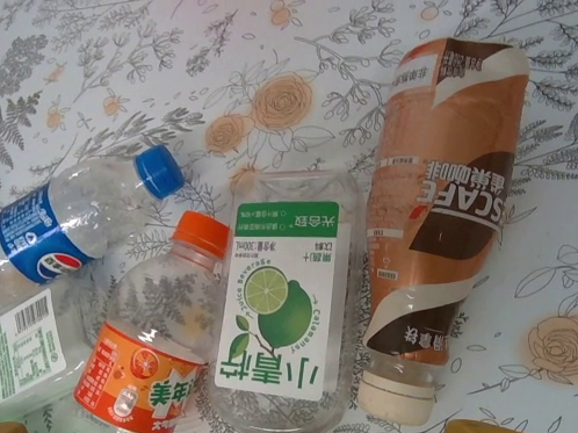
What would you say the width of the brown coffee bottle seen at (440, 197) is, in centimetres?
Around 5.2 centimetres, I'd say.

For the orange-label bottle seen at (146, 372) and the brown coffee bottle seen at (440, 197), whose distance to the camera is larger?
The orange-label bottle is the farther one.

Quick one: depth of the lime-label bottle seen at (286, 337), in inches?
Looks like 8.3 inches.

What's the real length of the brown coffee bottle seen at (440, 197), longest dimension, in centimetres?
Estimated 16.2 centimetres.

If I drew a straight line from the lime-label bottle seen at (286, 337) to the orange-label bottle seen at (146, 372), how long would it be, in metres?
About 0.069 metres.

